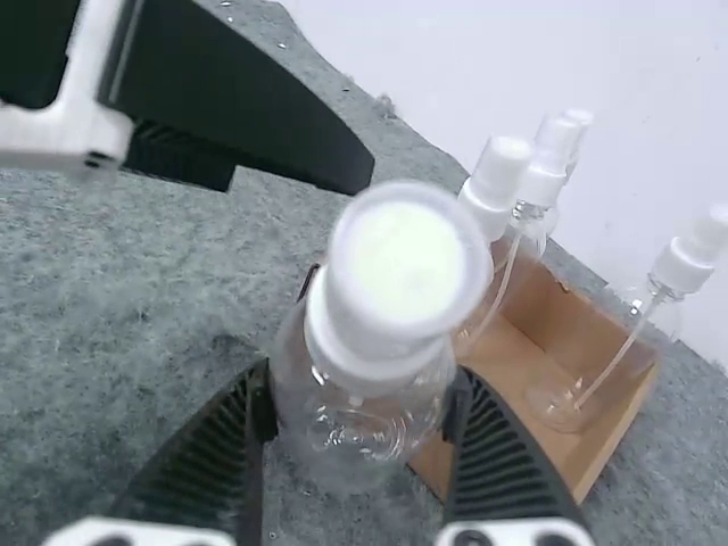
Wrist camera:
deeper of the spot at pixel column 618, row 364 and the spot at pixel column 66, row 307: The spot at pixel column 618, row 364
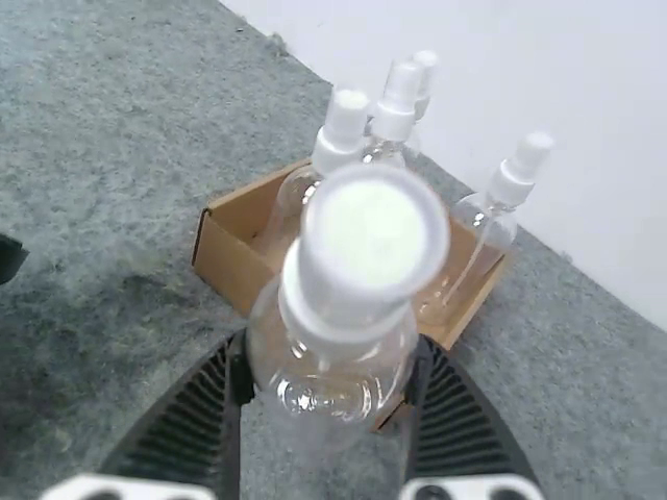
deeper of the spot at pixel column 222, row 309 and the spot at pixel column 42, row 55: The spot at pixel column 42, row 55
